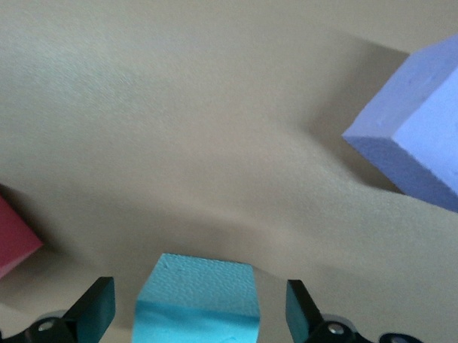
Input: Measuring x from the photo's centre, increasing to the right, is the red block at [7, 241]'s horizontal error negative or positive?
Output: Negative
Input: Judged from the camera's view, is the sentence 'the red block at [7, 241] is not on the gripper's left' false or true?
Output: False
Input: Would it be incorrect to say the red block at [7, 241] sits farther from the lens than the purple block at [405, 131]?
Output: No
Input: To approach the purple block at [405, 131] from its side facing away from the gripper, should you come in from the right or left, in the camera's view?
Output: Right
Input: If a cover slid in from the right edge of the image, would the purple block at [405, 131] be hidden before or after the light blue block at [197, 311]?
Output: Before
